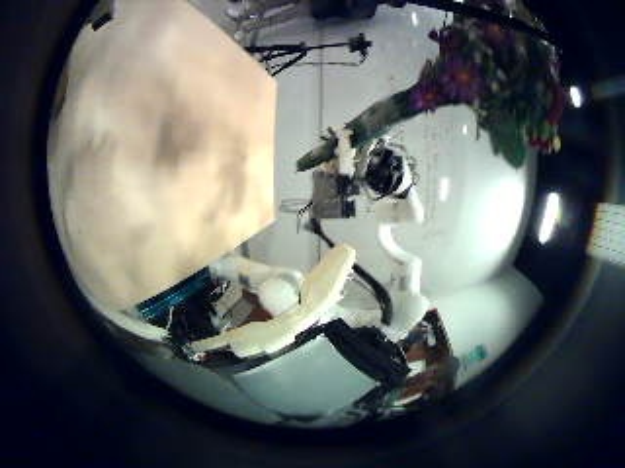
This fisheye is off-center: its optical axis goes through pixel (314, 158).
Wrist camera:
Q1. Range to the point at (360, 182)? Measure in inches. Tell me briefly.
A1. Roughly 12.4 in from the viewpoint.

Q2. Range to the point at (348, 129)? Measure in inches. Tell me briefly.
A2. 12.3 in from the camera.

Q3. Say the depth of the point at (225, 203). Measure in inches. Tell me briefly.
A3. Looks like 16.9 in.

